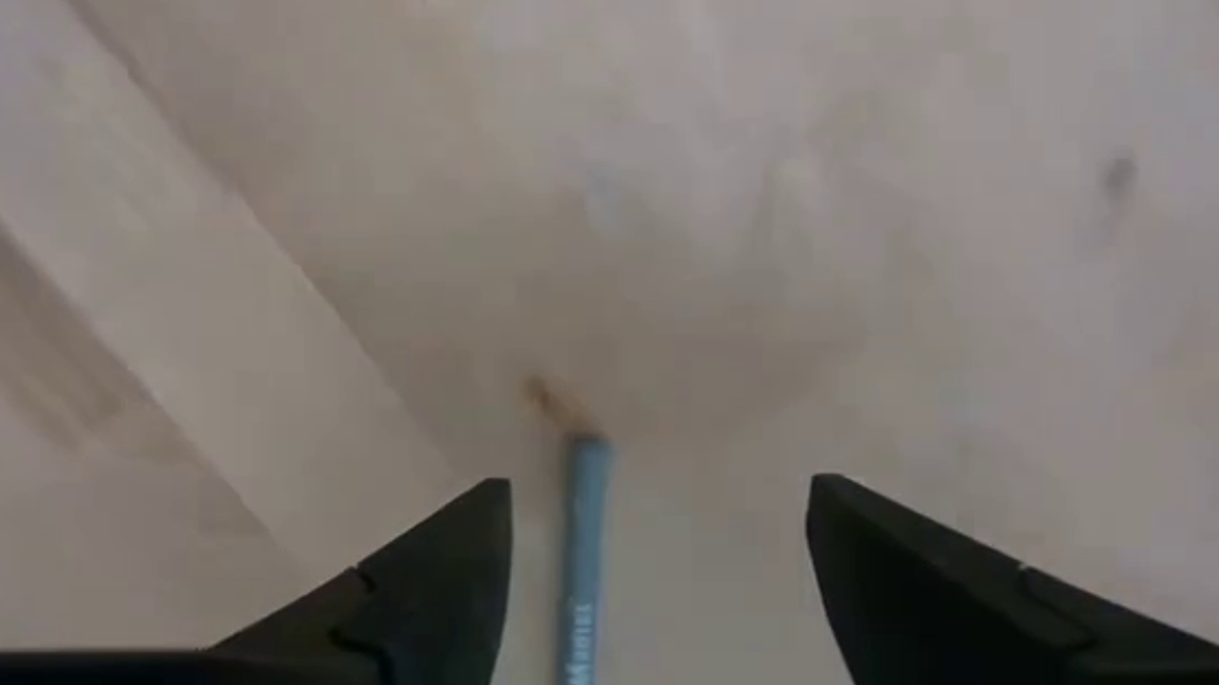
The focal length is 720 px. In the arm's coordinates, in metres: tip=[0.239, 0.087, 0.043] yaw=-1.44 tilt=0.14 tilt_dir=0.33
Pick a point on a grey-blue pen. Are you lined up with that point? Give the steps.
Grey-blue pen: pixel (589, 452)
Spot straight below the gripper: (642, 408)
Error right in the image ≈ -0.012 m
Error up in the image ≈ -0.009 m
Image right, in the arm's axes = (cos(yaw), sin(yaw)) = (cos(-1.44), sin(-1.44)) = (0.130, -0.991)
Image up, in the arm's axes = (-sin(yaw), cos(yaw)) = (0.991, 0.130)
Move = error right * image right + error up * image up = -0.012 * (0.130, -0.991) + (-0.009) * (0.991, 0.130) = (-0.010, 0.011) m
Goal = tip + move = (0.239, 0.087) + (-0.010, 0.011) = (0.229, 0.098) m
Distance to move = sqrt((-0.010)^2 + 0.011^2) = 0.015 m
Lined up (within 0.02 m)? 0.015 < 0.02, so yes
